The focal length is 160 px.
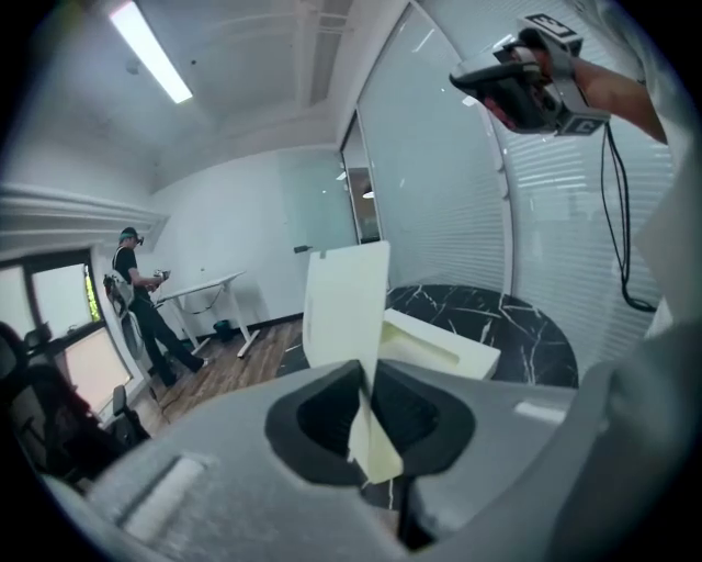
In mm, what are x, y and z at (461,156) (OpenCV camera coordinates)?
(432, -512, 531)

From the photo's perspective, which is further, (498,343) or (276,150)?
(276,150)

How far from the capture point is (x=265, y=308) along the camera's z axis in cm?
213.2

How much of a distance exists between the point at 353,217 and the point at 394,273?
3.719ft

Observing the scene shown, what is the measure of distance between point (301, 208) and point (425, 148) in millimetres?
1659

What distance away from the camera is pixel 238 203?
70.76 inches

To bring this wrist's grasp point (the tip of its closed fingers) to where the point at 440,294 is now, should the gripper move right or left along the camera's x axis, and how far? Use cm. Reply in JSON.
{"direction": "right", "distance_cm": 33.3}

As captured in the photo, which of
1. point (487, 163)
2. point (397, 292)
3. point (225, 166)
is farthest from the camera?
point (225, 166)

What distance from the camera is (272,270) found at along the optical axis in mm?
2068

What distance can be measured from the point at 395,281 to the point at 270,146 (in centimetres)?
241.3

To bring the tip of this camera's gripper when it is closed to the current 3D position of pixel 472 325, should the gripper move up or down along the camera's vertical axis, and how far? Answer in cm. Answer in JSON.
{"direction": "down", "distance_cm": 7.8}

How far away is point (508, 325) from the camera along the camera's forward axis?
351mm

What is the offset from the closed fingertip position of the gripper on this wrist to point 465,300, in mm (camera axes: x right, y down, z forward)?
(390, 25, 437)

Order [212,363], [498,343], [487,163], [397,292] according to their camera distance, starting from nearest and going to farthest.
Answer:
1. [498,343]
2. [487,163]
3. [397,292]
4. [212,363]

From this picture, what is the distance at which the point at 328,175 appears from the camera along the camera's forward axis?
1.98 m

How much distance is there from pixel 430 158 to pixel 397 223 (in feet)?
1.72

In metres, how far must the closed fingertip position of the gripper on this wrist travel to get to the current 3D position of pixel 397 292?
0.68

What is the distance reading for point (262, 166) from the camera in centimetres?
178.5

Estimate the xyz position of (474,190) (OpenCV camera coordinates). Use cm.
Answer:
(46.8, -35.5, 53.8)

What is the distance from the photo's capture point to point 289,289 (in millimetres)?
2167

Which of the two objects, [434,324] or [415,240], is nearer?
[434,324]

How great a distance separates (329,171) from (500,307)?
7.617 ft

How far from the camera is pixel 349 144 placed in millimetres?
1818

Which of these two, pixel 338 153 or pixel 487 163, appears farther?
pixel 338 153

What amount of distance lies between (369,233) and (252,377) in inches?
90.23

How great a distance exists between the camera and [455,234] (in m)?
0.70

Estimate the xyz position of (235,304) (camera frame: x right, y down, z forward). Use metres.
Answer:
(-1.368, 0.287, 1.606)
